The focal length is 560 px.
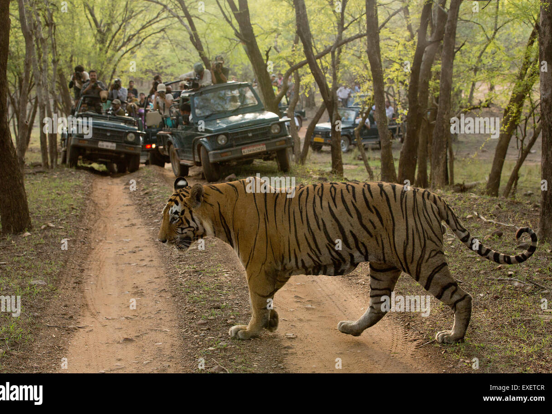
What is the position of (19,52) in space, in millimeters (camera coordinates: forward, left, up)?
(21932, 10137, 6122)

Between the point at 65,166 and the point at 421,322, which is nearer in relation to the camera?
the point at 421,322

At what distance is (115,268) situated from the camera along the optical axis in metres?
8.30

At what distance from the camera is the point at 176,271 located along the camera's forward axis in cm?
796

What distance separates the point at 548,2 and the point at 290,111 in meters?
13.0

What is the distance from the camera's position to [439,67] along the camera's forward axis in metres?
16.0

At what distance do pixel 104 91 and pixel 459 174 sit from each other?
12820mm

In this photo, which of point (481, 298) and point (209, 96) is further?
point (209, 96)

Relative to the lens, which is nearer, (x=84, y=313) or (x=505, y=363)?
(x=505, y=363)

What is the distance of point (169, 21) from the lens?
1142 inches

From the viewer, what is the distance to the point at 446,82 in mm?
12131

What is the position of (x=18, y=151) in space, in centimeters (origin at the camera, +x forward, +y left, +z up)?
(1451, 676, 144)

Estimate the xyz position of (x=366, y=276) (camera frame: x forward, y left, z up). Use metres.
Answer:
(7.54, -1.22, -0.94)

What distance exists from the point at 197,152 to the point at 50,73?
1476cm

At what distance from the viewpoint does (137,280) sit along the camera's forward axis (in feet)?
25.5

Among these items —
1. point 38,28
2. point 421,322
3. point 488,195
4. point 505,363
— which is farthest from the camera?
point 38,28

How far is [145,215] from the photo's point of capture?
11.5m

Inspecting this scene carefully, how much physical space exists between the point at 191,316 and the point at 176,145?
949 centimetres

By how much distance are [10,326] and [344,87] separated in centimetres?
2427

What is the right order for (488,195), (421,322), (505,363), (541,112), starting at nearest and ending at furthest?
(505,363) → (421,322) → (541,112) → (488,195)

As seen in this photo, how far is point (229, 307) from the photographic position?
21.1ft

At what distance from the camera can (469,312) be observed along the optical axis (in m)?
5.10

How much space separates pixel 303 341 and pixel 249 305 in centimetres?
108
